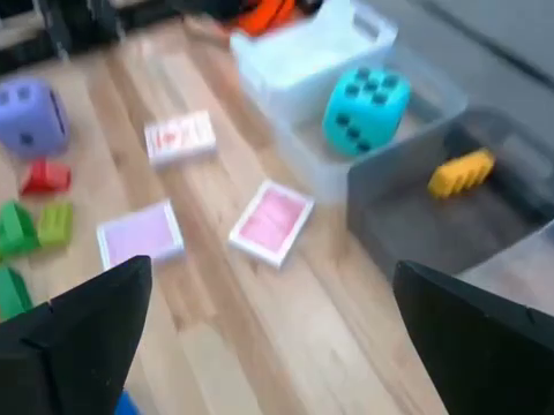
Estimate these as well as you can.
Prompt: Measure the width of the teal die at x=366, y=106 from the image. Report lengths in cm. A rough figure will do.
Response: About 8cm across.

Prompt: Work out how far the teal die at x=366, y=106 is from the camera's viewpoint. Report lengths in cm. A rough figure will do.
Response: I'd say 41cm.

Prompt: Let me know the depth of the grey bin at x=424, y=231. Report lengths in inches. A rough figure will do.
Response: I'd say 17in.

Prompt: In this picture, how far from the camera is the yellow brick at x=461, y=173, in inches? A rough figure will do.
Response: The camera is 16in from the yellow brick at x=461, y=173.

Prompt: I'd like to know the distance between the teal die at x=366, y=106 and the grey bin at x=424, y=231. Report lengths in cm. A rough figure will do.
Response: It's about 15cm.

